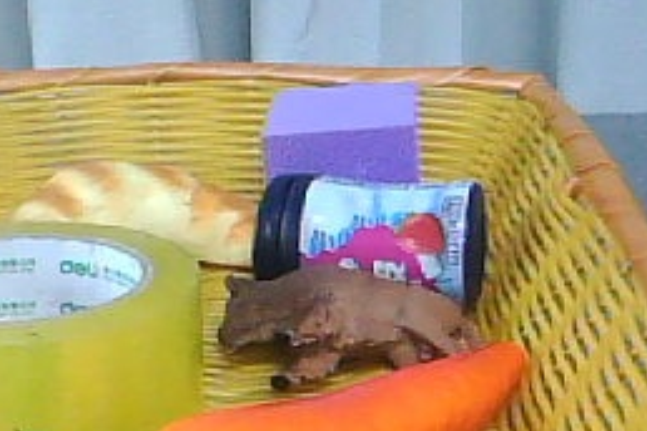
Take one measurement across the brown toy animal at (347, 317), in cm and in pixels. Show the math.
Real size ≈ 7.7 cm
Endpoints: (222, 340), (451, 299)
Apparent size = √((451 − 222)² + (340 − 299)²) = 233 px
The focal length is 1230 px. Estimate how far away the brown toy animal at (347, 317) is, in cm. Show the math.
Distance = focal length × real size ÷ apparent size = 1230 × 7.7 ÷ 233 = 40.6 cm
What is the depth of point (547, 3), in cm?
70.9
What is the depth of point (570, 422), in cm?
32.3
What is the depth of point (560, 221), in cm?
41.6
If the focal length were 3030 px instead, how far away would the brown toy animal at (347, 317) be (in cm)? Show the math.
Distance = focal length × real size ÷ apparent size = 3030 × 7.7 ÷ 233 = 100.1 cm
